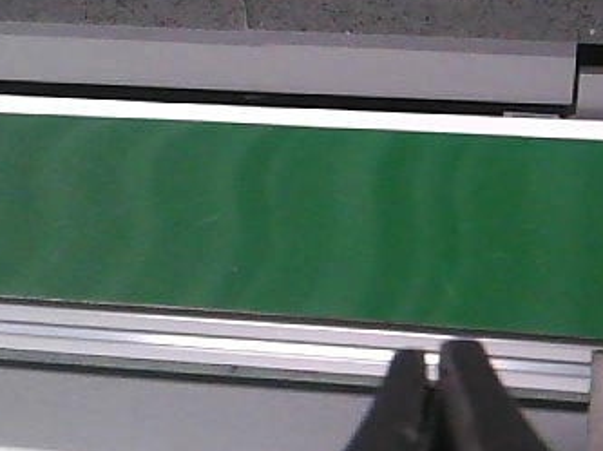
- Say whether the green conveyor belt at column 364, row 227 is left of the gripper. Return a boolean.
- true
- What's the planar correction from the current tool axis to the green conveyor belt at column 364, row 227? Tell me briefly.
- It's 31 mm left and 77 mm down.
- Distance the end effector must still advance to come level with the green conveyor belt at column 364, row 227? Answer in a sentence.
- The gripper's remaining advance to be level with the green conveyor belt at column 364, row 227 is 229 mm.
